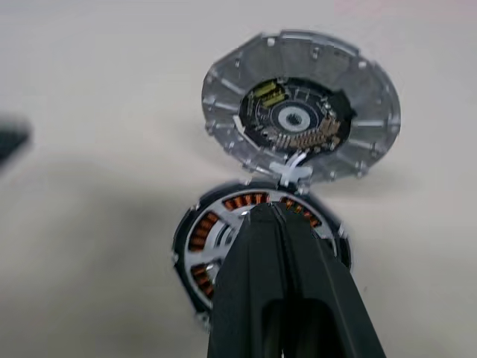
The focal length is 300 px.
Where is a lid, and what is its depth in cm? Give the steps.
Location: (303, 110)
Endpoints: (206, 121), (395, 92)
Size in the image = √((395 − 206)² + (121 − 92)²) = 191 px
Physical size ≈ 9.2 cm
Distance = focal length × physical size / size in the image = 300 × 9.2 / 191 = 14.5 cm
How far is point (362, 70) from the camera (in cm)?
11.8
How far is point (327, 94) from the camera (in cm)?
13.3
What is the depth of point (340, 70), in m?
0.120
